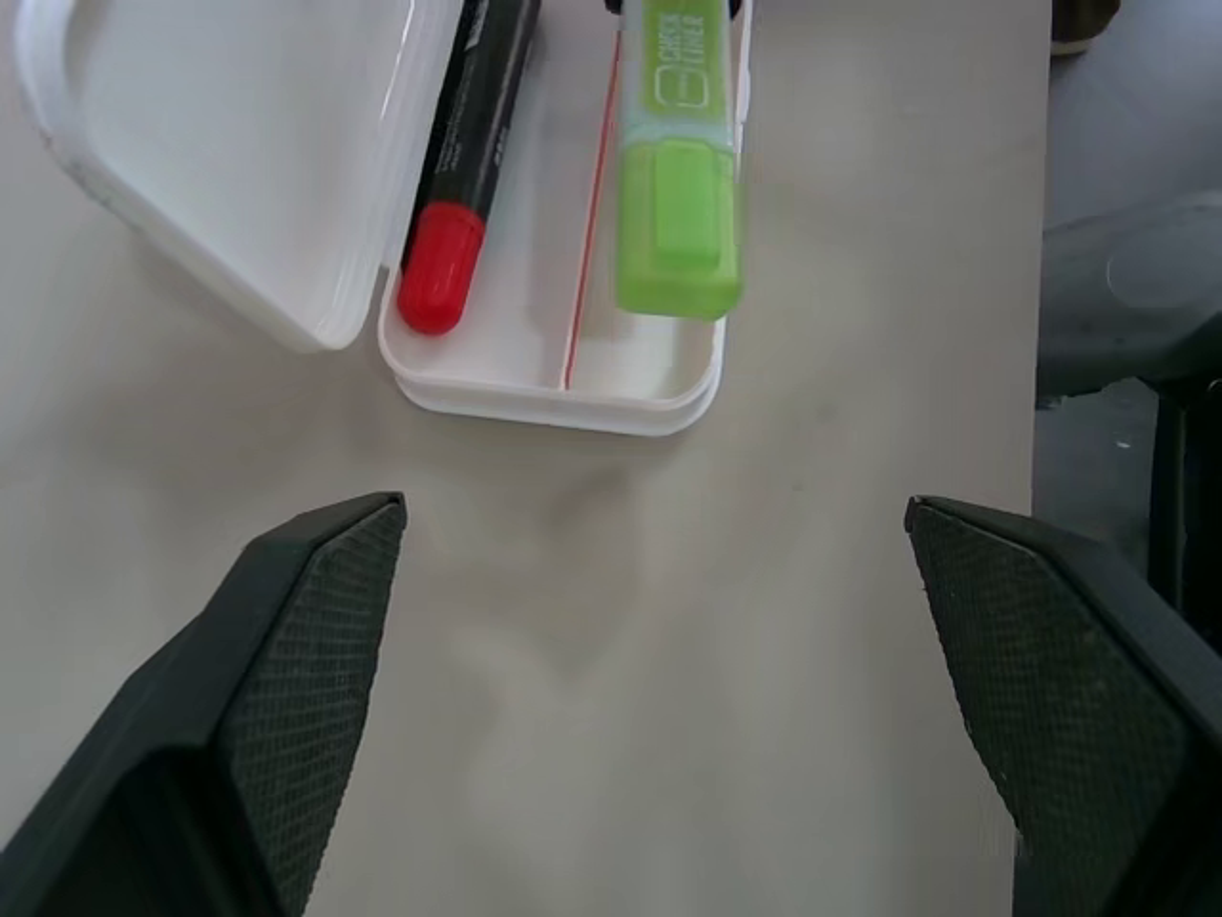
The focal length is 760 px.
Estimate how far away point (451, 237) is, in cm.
18.7
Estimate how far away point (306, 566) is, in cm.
7.2
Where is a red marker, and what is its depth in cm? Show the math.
Pixel: (468, 151)
Edges: (428, 154), (499, 172)
Size in the image = √((499 − 428)² + (172 − 154)²) = 73 px
True size ≈ 1.8 cm
Depth = focal length × true size ÷ size in the image = 760 × 1.8 ÷ 73 = 18.7 cm
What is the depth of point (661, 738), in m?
0.173
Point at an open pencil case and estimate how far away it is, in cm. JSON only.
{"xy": [552, 390], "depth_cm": 18.3}
